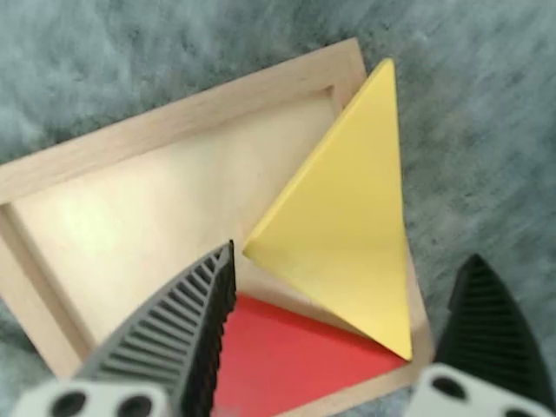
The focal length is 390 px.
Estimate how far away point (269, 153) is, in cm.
10.3
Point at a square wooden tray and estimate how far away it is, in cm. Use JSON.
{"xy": [130, 139], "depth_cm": 9.7}
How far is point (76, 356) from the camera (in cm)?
11.7
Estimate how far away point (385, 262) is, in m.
0.110
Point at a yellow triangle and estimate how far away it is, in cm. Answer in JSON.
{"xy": [347, 208], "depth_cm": 10.3}
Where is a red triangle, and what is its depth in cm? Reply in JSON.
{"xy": [295, 365], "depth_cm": 12.0}
